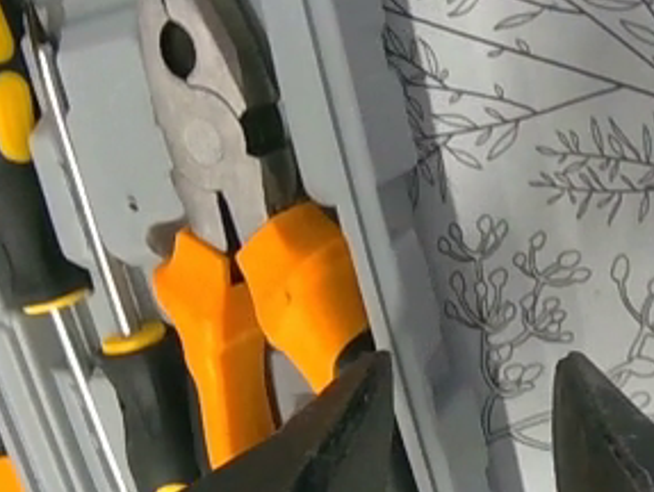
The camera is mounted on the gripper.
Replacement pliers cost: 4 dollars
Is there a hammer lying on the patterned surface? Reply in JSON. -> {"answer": "no"}
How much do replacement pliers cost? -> Replacement pliers cost 4 dollars.
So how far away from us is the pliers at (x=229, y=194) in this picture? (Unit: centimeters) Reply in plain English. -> It's 17.3 cm away.
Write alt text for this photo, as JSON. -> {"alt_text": "Orange-handled pliers and screwdrivers in a grey tool case on a surface with a plant pattern"}
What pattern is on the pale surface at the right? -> It has dark line drawings of leafy branches and sprigs.
